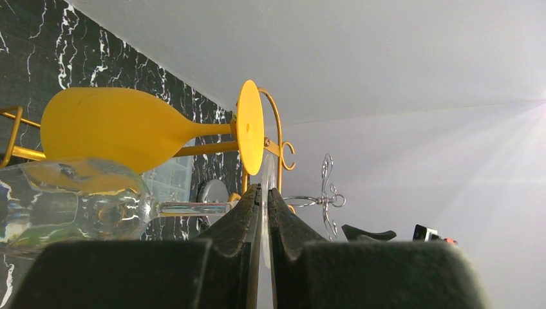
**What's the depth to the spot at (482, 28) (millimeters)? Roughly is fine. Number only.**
533

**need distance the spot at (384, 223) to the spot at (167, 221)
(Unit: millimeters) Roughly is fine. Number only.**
662

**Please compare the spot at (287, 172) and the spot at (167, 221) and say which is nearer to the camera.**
spot at (167, 221)

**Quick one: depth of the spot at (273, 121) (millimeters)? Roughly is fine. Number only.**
1057

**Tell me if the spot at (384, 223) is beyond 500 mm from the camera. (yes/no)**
Yes

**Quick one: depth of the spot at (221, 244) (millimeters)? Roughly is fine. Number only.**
73

